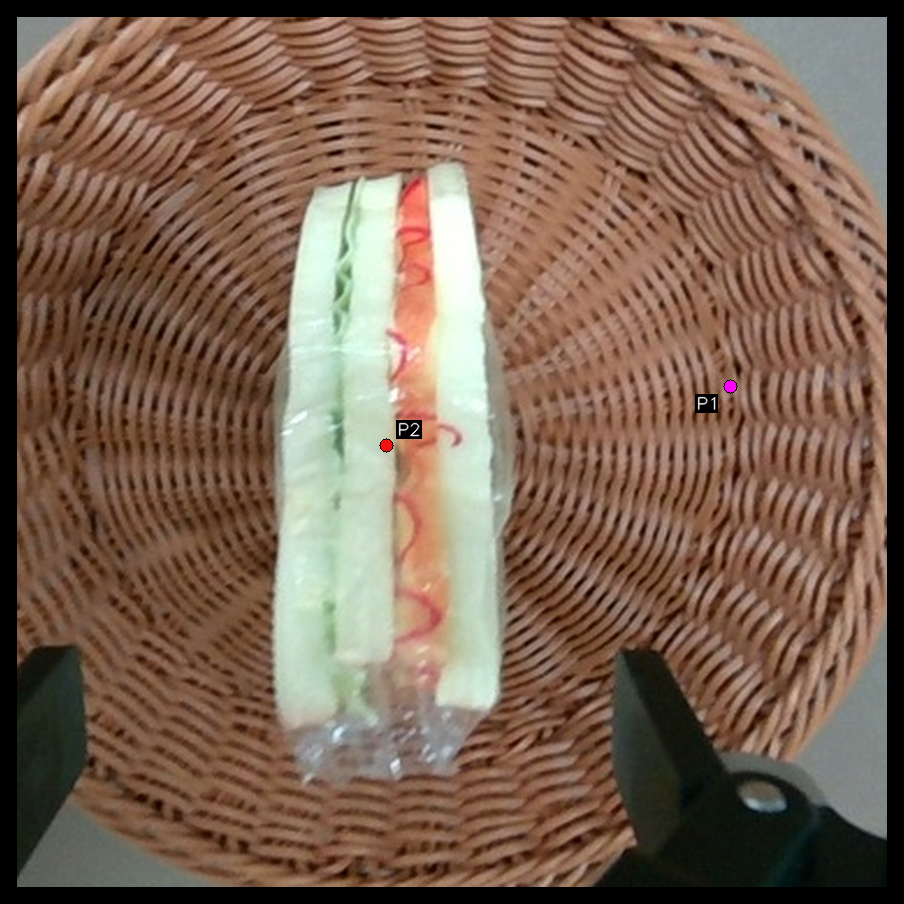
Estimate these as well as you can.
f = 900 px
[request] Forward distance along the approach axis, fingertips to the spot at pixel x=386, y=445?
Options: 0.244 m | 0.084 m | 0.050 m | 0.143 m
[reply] 0.050 m
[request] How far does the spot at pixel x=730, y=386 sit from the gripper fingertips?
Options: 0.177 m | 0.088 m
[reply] 0.177 m
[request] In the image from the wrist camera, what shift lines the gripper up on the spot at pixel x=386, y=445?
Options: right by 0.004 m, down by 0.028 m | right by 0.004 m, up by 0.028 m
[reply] right by 0.004 m, up by 0.028 m
